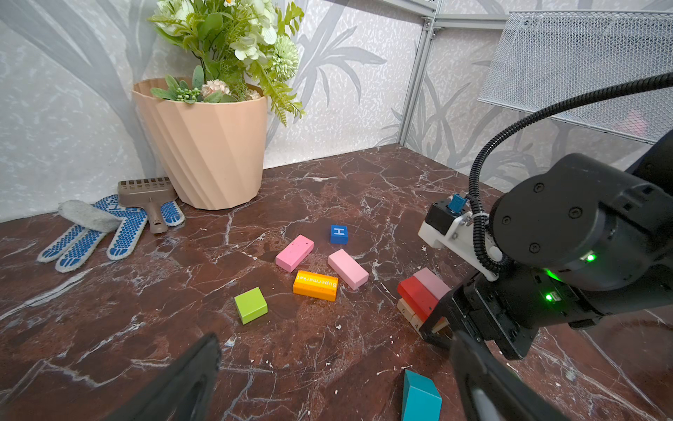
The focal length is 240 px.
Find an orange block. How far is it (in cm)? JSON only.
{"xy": [316, 285], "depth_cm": 31.5}
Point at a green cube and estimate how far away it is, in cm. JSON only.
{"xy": [251, 303], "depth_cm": 28.5}
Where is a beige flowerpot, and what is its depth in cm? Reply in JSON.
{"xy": [209, 139], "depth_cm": 35.3}
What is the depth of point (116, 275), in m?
0.309
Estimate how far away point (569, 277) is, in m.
0.142
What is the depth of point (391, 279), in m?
0.361
